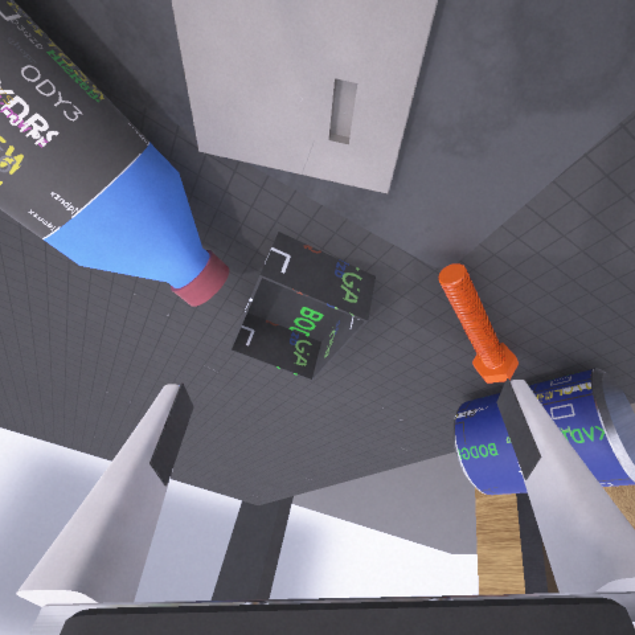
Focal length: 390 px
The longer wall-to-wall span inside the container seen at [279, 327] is 0.085 metres.
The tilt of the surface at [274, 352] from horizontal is 90 deg.
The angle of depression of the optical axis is 36 deg.
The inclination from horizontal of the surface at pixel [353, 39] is 0 deg.
